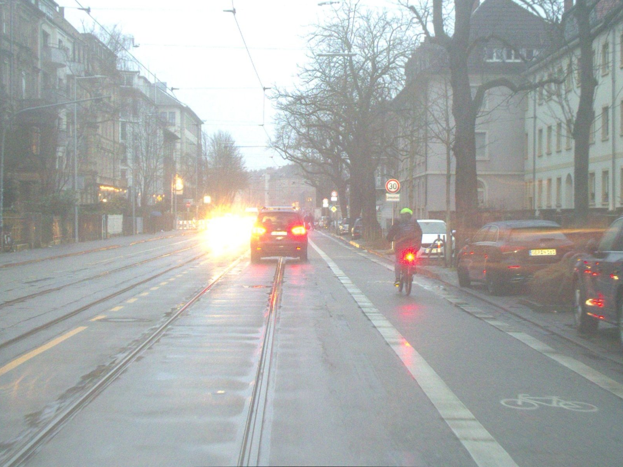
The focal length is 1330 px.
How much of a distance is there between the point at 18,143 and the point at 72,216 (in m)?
4.84

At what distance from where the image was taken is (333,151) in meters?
56.0

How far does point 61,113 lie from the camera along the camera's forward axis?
70858 mm

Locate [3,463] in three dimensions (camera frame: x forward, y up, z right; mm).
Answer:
(8371, -1436, -1937)

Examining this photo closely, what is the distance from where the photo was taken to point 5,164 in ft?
246

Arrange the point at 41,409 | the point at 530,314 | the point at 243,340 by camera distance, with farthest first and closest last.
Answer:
1. the point at 530,314
2. the point at 243,340
3. the point at 41,409

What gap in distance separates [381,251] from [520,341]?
1536 inches

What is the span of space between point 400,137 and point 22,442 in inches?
1864

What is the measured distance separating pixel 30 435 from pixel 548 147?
72.1m

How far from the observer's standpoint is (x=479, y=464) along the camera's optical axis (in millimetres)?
8465

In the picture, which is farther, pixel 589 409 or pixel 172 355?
pixel 172 355

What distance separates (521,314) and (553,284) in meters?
0.80

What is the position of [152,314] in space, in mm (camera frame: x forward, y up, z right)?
(20431, -1236, -2445)

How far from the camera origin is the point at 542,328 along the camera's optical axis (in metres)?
19.4

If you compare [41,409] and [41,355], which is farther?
[41,355]

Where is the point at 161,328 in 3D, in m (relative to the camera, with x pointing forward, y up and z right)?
(18.09, -1.28, -2.04)

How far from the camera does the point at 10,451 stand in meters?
8.83

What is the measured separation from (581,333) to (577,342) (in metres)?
1.12

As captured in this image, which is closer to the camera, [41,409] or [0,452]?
[0,452]

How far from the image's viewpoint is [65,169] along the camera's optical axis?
70.6 m

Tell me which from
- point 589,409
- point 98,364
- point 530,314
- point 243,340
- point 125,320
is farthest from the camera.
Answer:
point 530,314

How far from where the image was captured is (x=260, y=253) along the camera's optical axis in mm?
42207

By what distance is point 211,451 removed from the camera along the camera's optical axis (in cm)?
888
